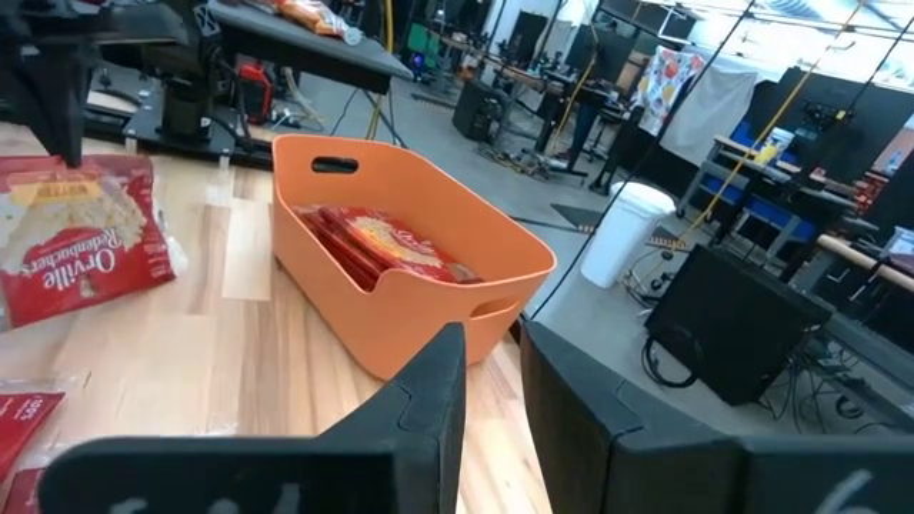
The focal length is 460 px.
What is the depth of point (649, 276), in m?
3.033
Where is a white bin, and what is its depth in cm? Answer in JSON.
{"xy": [643, 206], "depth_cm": 255.2}
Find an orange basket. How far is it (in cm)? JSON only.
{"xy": [334, 170], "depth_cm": 52.8}
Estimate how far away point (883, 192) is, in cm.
270.1
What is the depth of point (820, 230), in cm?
237.4
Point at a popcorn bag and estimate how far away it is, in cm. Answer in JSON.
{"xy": [87, 249], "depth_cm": 33.9}
